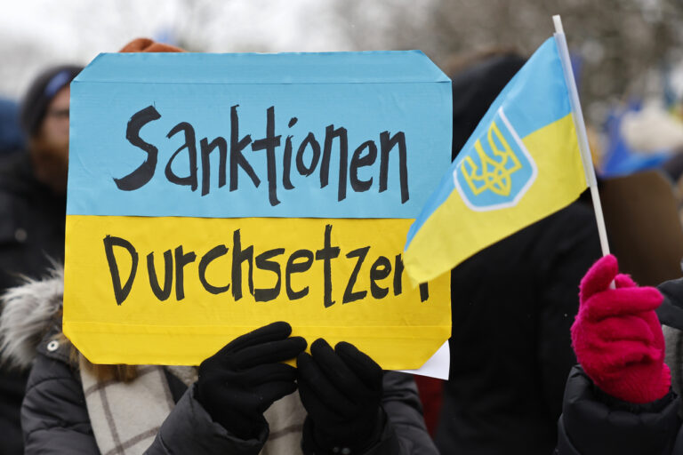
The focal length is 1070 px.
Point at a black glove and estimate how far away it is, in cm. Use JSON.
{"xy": [249, 378], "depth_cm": 112.4}
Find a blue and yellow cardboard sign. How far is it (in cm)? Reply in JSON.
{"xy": [253, 201], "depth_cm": 119.3}
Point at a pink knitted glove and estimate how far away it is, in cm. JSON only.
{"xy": [620, 335], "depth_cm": 106.1}
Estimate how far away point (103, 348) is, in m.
1.184
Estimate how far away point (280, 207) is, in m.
1.190
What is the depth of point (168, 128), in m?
1.200
